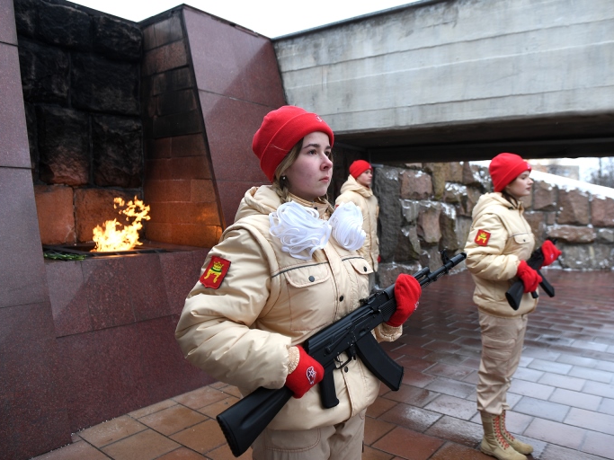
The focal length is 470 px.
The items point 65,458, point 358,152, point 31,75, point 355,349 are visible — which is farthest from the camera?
point 358,152

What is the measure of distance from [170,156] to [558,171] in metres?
18.0

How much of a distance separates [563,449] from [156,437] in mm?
2858

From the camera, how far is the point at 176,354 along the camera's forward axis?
4.15 meters

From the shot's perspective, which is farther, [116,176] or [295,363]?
[116,176]

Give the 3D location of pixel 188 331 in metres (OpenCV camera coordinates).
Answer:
(-0.39, 0.33, 1.53)

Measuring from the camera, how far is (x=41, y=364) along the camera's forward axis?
3.20 meters

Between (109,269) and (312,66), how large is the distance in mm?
3481

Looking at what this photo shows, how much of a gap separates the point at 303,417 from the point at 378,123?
13.8 ft

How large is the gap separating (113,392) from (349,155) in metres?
4.54

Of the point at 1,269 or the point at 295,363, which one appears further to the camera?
the point at 1,269

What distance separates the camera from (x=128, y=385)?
12.5ft

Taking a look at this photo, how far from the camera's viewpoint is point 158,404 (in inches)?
154

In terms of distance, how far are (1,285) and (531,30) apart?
4.75 m

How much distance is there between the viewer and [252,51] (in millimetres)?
5669

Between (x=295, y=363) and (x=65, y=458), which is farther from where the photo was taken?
(x=65, y=458)

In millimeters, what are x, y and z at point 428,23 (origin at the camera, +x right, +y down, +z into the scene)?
(1257, -2136, 4793)

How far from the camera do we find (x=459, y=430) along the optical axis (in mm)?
3473

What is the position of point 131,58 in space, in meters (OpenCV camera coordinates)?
(-2.00, -1.95, 5.36)

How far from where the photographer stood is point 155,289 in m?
4.18

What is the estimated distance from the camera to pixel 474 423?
3.58 m

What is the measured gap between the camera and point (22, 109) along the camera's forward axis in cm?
340

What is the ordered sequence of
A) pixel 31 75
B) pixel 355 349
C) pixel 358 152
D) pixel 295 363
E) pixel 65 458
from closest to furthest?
pixel 295 363 < pixel 355 349 < pixel 65 458 < pixel 31 75 < pixel 358 152
